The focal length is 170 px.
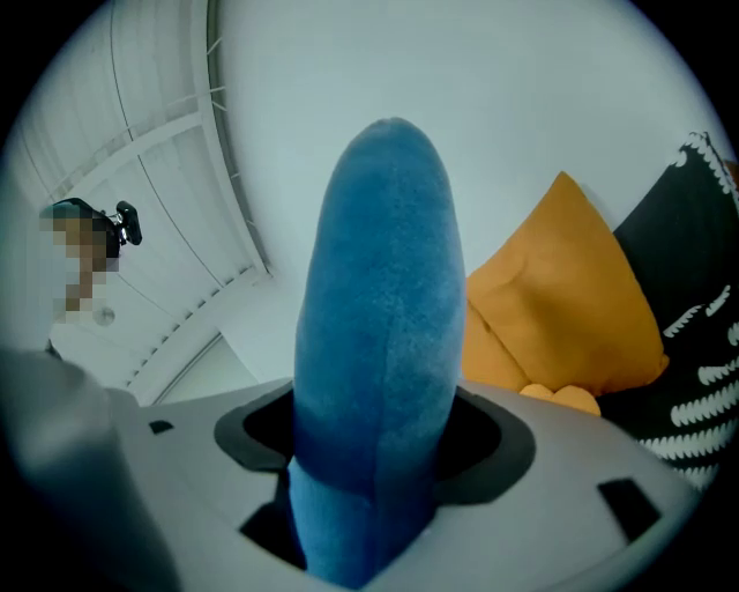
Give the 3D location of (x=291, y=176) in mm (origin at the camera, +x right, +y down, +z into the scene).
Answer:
(-396, -615, 771)

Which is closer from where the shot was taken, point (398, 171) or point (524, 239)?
point (398, 171)

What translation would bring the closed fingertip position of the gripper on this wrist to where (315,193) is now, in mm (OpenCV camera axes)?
(-241, -535, 648)

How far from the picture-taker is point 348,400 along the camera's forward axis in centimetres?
6.0

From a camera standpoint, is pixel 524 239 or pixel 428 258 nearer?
pixel 428 258

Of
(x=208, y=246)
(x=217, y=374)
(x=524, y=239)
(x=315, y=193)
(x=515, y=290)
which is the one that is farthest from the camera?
(x=217, y=374)

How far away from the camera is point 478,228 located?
42.0 centimetres

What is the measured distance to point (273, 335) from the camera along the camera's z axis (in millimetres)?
1856

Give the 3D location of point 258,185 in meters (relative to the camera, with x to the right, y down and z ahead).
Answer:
(-0.810, -0.804, 1.048)

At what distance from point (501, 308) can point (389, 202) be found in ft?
1.440

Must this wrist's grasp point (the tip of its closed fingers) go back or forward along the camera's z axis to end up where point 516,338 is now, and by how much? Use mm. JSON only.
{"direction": "forward", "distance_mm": 242}

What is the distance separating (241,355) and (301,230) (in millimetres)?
1614

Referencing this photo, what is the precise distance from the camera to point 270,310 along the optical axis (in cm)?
200.1

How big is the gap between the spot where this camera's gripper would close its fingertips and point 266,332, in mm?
2149

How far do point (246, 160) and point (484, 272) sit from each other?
5.137ft

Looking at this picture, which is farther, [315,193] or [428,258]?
[315,193]

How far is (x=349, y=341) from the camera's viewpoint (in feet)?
0.201

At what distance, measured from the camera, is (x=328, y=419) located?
0.207ft

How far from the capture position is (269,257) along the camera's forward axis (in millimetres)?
1996

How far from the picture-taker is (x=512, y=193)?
308mm

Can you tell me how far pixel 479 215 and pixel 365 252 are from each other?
0.489 meters

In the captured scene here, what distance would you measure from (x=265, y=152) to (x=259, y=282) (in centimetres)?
178.6

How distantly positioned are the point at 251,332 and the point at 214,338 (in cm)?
65.0

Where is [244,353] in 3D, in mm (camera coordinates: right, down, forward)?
(-1404, 676, 1696)

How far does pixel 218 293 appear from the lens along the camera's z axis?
187.8cm

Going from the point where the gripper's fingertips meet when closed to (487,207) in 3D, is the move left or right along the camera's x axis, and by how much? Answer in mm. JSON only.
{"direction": "right", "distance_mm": 316}

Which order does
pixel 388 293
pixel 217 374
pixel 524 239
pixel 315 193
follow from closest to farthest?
pixel 388 293, pixel 524 239, pixel 315 193, pixel 217 374
